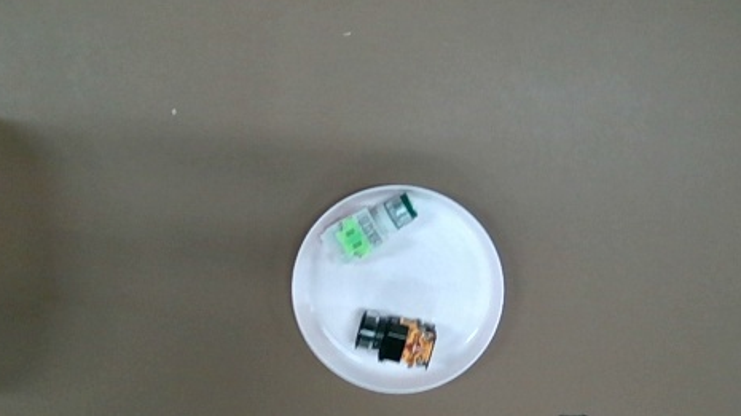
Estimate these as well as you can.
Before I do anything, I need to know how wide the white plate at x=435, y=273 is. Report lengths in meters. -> 0.187 m.
